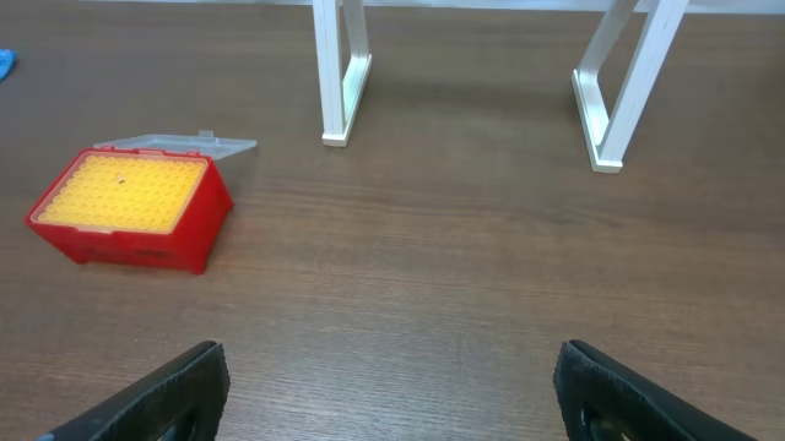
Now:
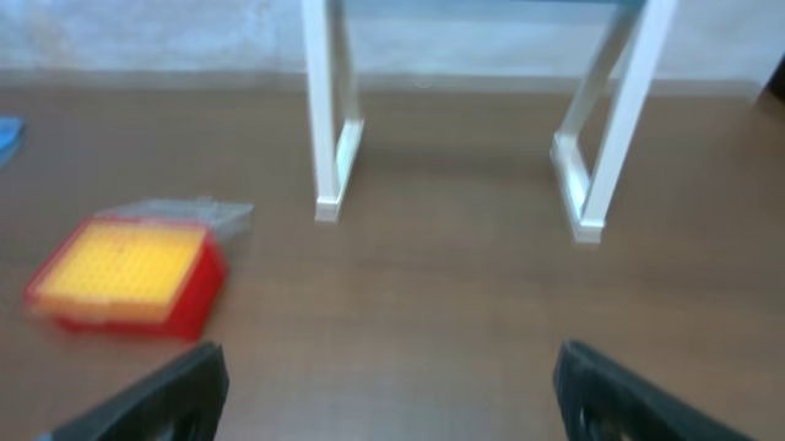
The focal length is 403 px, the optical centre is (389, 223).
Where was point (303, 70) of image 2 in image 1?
[308, 3]
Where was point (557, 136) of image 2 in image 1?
[576, 72]
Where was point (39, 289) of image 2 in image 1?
[42, 218]
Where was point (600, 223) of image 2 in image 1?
[617, 163]
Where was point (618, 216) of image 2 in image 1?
[640, 152]
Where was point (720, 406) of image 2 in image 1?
[729, 344]
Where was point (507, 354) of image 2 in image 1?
[515, 291]
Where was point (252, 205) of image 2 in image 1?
[255, 140]
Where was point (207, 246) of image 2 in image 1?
[210, 179]
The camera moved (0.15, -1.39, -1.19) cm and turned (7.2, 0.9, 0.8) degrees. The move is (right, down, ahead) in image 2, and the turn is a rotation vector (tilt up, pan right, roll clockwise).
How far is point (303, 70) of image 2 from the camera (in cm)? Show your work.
Match in image 1: (308, 3)
Lens distortion: small
Without the rotation = (308, 3) rotated by (-7.2, -0.9, -0.8) degrees = (304, 65)
Disparity in y = 65 - 70 = -5 px, too small to triangulate
Depth by eye ~ 68.9 cm
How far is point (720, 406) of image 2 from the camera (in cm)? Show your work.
Match in image 1: (729, 344)
Lens distortion: small
Without the rotation = (729, 344) rotated by (-7.2, -0.9, -0.8) degrees = (736, 395)
Disparity in x = 736 - 720 = 16 px
Pixels from centre = 736 - 389 = 347 px
Depth = (focal length * move right - pixels from centre * move ahead) / disparity = (403 * 0.15 - 347 * (-1.19)) / 16 = (60.45 - (-412.93)) / 16 = 473.38 / 16 = 29.6 cm
